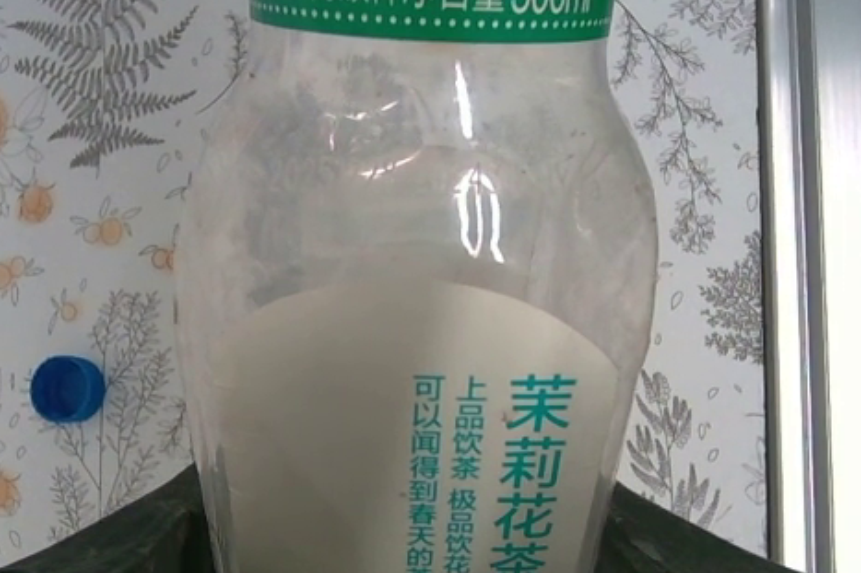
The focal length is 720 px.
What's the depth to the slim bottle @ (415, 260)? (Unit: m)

0.069 m

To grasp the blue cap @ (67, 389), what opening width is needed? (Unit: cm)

3.3 cm

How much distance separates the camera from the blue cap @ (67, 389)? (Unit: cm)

33.1 cm

